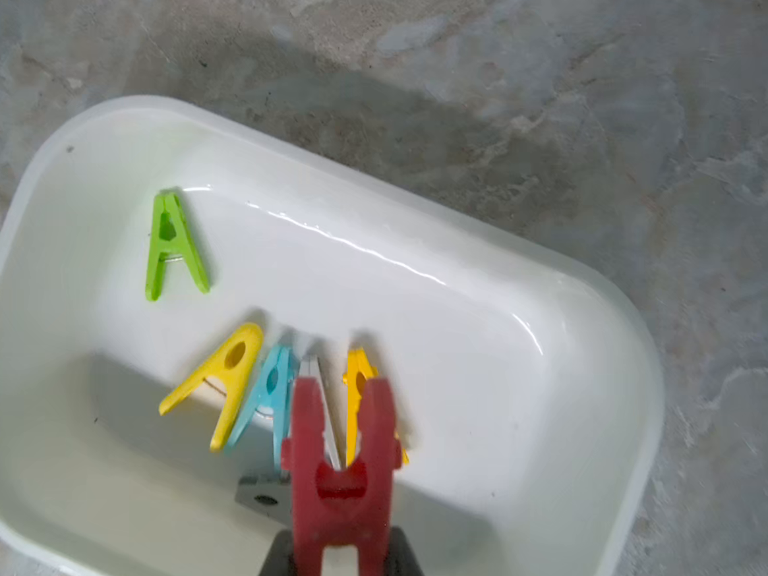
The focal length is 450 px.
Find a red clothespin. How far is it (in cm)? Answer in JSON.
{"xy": [339, 498], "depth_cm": 8.1}
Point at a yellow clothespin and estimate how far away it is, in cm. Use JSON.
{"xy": [229, 364], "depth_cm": 21.2}
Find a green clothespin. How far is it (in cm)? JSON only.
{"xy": [171, 237], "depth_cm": 21.9}
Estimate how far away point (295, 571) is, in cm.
8.2
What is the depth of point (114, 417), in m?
0.22
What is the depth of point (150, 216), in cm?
22.1
